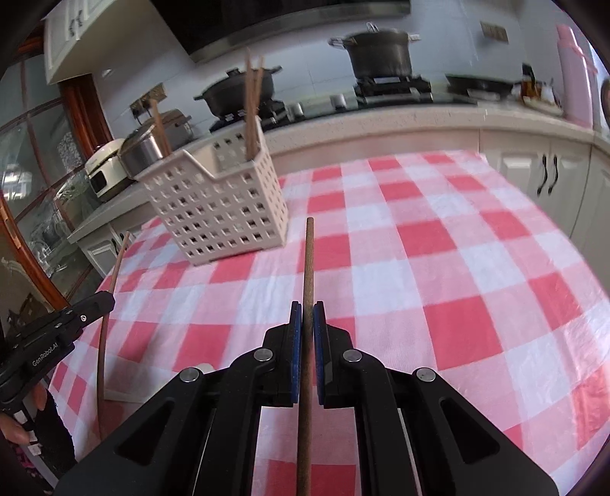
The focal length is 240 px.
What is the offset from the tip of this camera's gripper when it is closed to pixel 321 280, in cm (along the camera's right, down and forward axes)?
(1.4, -0.9, 9.6)

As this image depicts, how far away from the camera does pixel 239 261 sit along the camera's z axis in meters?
0.286

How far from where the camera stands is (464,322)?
5.76 inches

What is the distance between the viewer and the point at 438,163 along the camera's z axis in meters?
0.366

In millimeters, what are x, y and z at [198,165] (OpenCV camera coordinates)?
(-110, -89, 212)

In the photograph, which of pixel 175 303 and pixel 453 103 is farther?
pixel 453 103

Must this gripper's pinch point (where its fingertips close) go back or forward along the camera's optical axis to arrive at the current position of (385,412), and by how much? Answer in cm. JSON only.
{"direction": "back", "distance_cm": 7.7}

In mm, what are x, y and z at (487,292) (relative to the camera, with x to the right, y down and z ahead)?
(155, 34, 157)

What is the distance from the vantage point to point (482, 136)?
1.224 feet

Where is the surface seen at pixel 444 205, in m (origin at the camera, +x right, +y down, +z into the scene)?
(0.179, -0.061, 0.265)

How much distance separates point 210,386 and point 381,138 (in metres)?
0.475

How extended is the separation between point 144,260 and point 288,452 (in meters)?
0.422

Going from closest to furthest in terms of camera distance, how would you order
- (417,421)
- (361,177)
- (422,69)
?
(417,421) → (361,177) → (422,69)

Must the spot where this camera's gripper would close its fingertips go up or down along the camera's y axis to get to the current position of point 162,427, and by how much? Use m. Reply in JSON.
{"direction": "down", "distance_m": 0.018}

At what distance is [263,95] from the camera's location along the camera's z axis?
23.43 inches

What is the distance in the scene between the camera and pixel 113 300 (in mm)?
155

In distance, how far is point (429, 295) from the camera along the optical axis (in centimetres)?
17.6

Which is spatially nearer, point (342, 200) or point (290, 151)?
point (342, 200)

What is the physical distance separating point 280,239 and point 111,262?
0.924 m

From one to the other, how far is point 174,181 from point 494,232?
1.195 feet

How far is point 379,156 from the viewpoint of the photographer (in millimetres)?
439

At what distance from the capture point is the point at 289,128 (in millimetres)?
436

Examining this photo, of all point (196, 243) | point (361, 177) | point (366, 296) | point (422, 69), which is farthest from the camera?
point (422, 69)

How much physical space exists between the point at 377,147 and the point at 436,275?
1.092 ft

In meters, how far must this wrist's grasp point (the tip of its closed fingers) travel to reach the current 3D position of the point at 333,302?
0.077

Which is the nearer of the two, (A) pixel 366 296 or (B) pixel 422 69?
(A) pixel 366 296

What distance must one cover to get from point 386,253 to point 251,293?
0.472 ft
